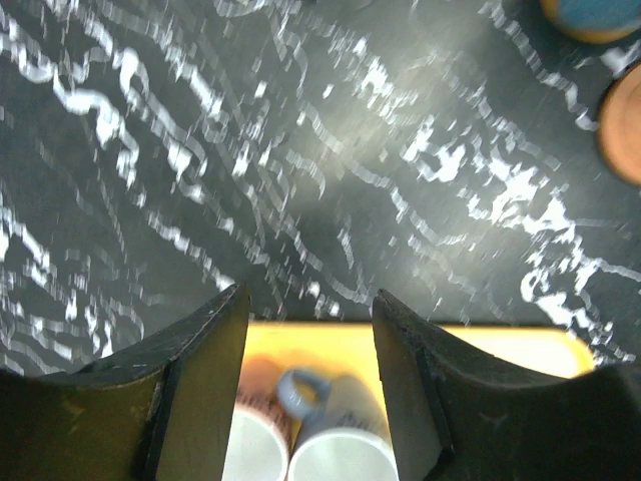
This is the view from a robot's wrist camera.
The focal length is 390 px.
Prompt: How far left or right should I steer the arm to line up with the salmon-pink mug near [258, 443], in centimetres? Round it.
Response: 3 left

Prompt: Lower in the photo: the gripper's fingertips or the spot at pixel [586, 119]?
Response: the gripper's fingertips

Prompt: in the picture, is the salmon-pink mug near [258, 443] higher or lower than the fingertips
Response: lower

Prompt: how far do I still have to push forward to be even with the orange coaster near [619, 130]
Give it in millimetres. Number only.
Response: 147

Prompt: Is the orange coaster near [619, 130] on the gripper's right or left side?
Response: right

